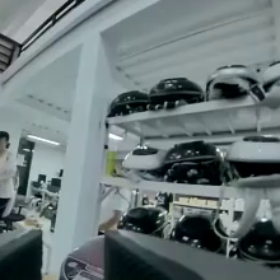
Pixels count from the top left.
**Question:** The surface at (76, 204) and the surface at (91, 46): which one is nearer to the camera?
**Answer:** surface at (76, 204)

**Question:** The surface at (103, 71) and the surface at (3, 129): which one is nearer to the camera?
**Answer:** surface at (103, 71)

**Question:** The surface at (47, 107) and the surface at (104, 157): which one is nearer to the camera?
**Answer:** surface at (104, 157)

**Question:** Between the surface at (3, 129) and the surface at (103, 71), how far is it? (in m)
**Answer:** 3.75

